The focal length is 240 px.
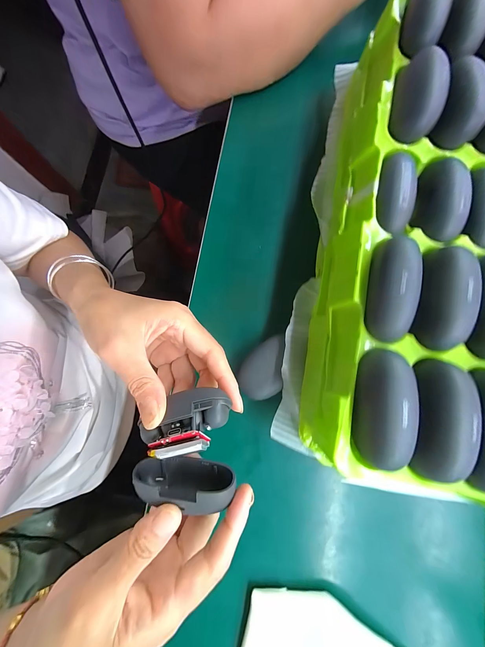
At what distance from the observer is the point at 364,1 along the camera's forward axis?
0.266 m

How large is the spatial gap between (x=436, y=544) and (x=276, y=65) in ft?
1.642

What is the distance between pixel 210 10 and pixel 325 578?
0.501m

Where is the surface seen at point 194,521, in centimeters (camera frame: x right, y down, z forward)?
(-3.5, 14.5, 17.7)

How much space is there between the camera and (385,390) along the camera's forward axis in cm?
13.6

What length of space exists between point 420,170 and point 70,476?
496 mm

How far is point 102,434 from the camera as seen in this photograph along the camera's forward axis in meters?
0.335

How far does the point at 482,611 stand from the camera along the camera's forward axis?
8.53 inches

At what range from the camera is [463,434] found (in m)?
0.129

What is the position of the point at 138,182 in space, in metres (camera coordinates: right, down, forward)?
(-0.479, -0.652, 1.119)

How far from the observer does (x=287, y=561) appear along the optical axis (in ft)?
0.686

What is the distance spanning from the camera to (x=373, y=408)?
5.44 inches

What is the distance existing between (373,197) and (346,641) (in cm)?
34.8

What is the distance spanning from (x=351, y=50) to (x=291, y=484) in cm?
49.9

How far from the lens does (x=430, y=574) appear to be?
0.685 ft

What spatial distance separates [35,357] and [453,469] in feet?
1.087

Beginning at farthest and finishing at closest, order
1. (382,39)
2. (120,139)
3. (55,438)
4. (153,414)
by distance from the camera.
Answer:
(120,139) → (55,438) → (382,39) → (153,414)

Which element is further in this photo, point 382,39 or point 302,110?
point 302,110

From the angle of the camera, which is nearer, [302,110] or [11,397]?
[11,397]

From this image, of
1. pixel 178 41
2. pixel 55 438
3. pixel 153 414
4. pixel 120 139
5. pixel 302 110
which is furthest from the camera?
pixel 120 139

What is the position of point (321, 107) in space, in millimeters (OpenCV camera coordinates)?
(111, -305, 342)

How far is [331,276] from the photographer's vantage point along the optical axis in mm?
189

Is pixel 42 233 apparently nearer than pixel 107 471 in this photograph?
Yes
